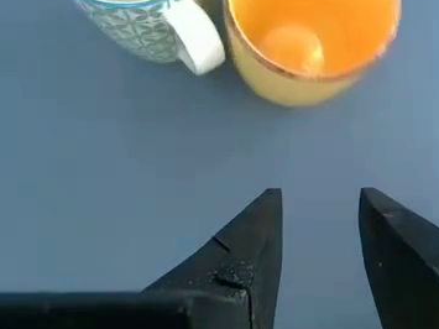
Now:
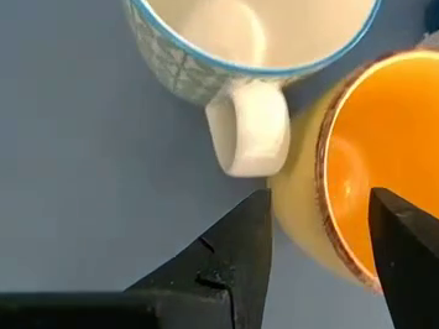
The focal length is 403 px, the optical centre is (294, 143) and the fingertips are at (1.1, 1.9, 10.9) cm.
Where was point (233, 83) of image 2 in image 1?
[163, 13]
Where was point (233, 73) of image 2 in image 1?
[157, 5]
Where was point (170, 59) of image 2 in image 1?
[122, 22]
